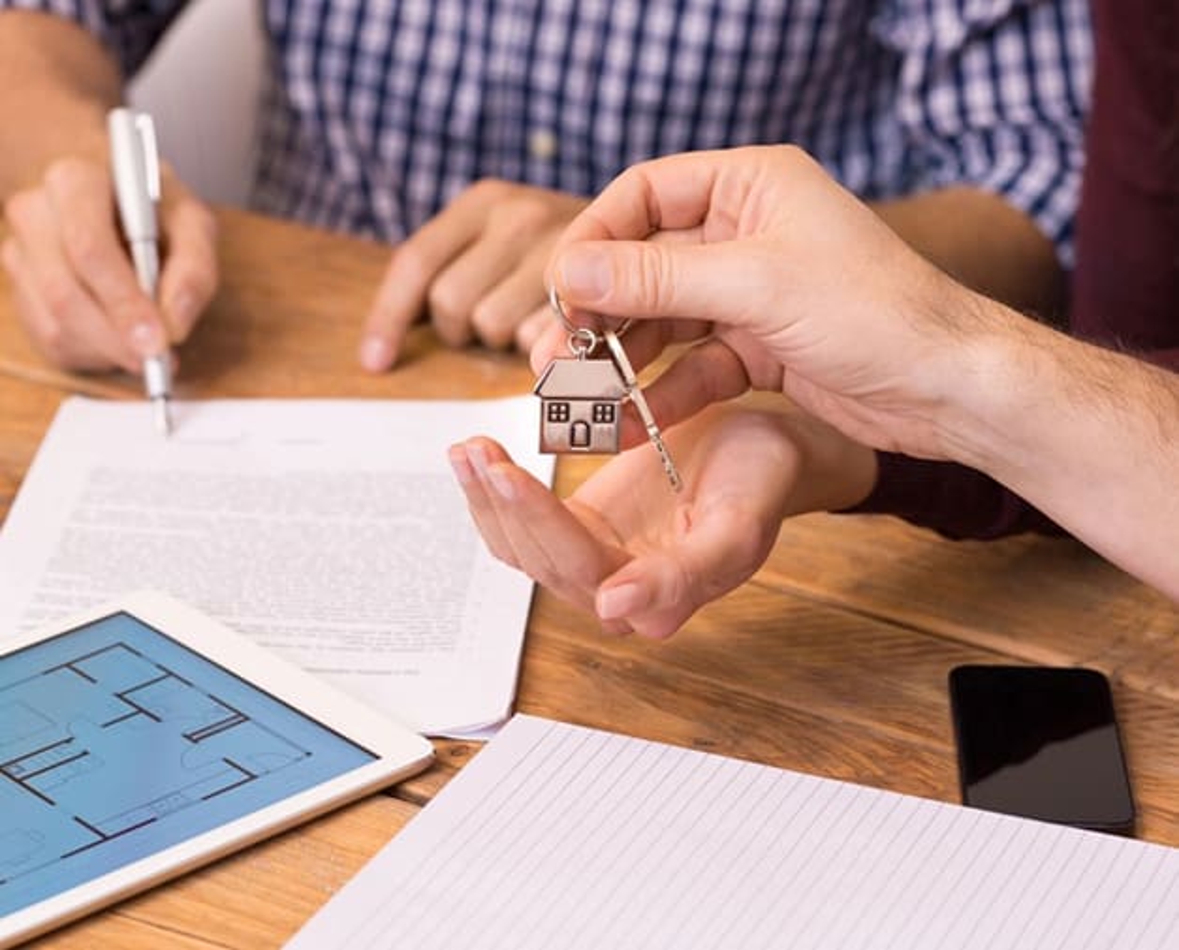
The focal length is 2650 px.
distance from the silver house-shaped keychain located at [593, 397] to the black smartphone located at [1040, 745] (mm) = 186
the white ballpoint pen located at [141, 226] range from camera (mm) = 1120
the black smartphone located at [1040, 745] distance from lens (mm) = 855
